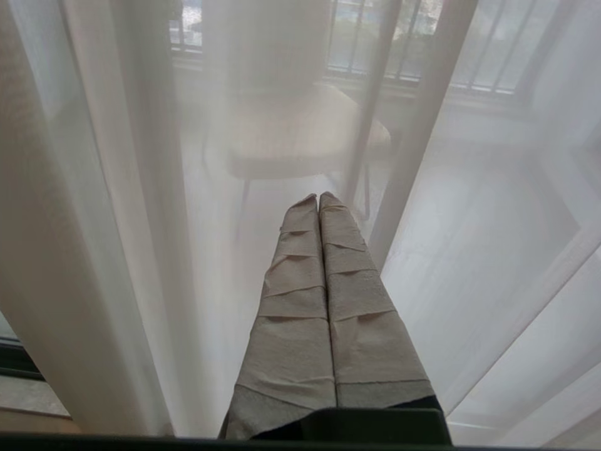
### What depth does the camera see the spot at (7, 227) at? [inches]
I'd estimate 16.6 inches.

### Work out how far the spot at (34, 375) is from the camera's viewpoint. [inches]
It's 42.2 inches away.

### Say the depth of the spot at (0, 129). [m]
I'd say 0.359 metres.

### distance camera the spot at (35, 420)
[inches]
Looks like 39.4 inches.

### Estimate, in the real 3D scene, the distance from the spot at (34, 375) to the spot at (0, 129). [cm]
I'd say 97.7 centimetres.

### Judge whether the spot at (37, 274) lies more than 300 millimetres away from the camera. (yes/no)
yes

